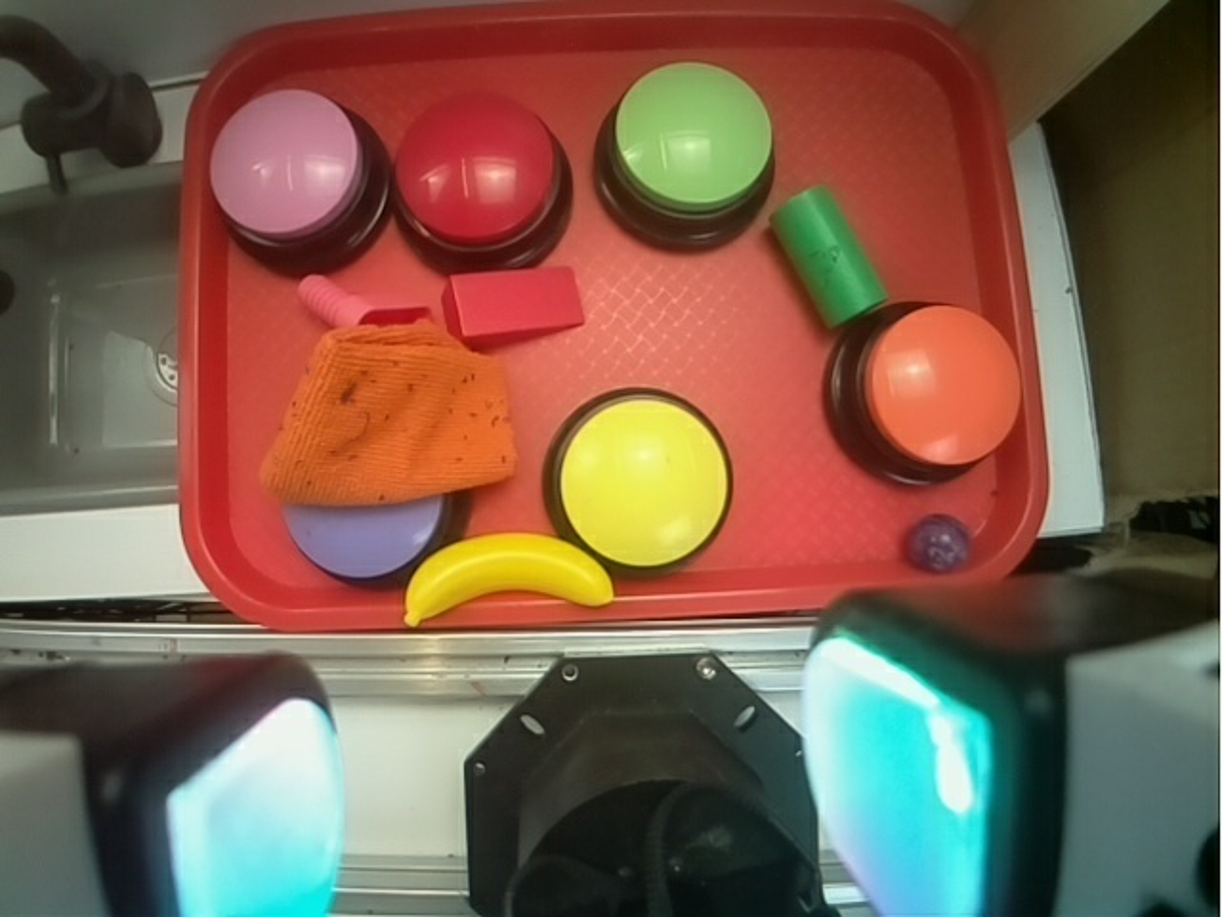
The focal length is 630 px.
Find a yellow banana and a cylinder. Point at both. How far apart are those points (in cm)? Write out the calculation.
Yellow banana: at (506, 574), depth ≈ 27.8 cm
Cylinder: at (827, 256), depth ≈ 27.8 cm
Offset in the image plane ≈ 20.1 cm
Depth offset = 27.8 − 27.8 = 0.0 cm
Total distance = √(offset in the image plane² + depth offset²) = √(20.1² + 0.0²) = 20.1 cm
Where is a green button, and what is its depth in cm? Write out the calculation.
Pixel: (692, 138)
Edges: (613, 140), (772, 140)
Apparent size = 772 − 613 = 159 px
Actual size ≈ 7.1 cm
Depth = focal length × actual size / apparent size = 630 × 7.1 / 159 = 28.1 cm
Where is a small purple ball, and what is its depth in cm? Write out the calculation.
Pixel: (934, 547)
Edges: (904, 544), (970, 544)
Apparent size = 970 − 904 = 66 px
Actual size ≈ 3.0 cm
Depth = focal length × actual size / apparent size = 630 × 3.0 / 66 = 28.6 cm
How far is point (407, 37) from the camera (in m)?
0.30
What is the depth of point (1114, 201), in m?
0.29
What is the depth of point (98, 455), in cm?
30.9
